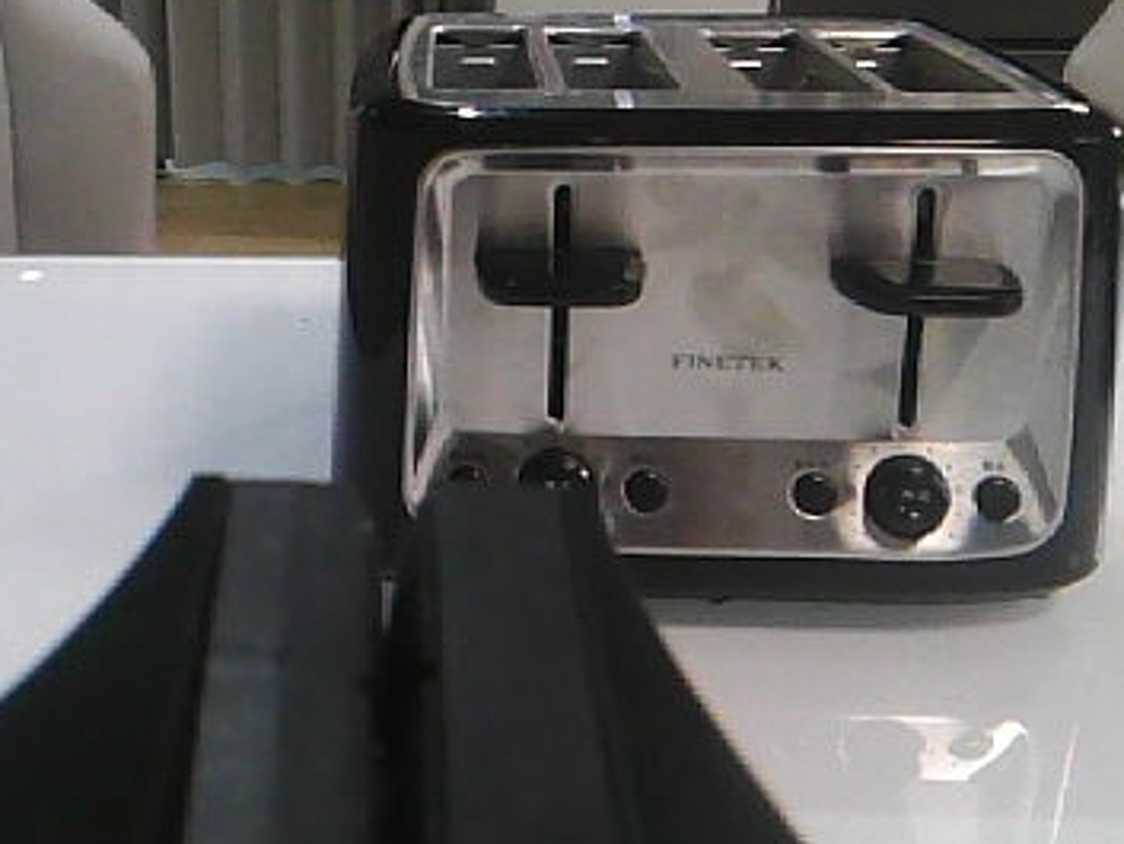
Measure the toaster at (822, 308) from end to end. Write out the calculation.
Actual span ≈ 24.8 cm
Edge pixels: (345, 287), (1112, 322)
Span in the image = √((1112 - 345)² + (322 - 287)²) = 768 px
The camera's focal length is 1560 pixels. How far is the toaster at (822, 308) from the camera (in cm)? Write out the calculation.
Distance from the camera = focal length × actual span / span in the image = 1560 × 24.8 / 768 = 50.4 cm
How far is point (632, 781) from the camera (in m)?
0.082
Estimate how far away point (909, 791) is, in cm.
44.3
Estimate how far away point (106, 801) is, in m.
0.077
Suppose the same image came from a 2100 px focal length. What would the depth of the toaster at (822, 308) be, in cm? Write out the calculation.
Distance from the camera = focal length × actual span / span in the image = 2100 × 24.8 / 768 = 67.8 cm
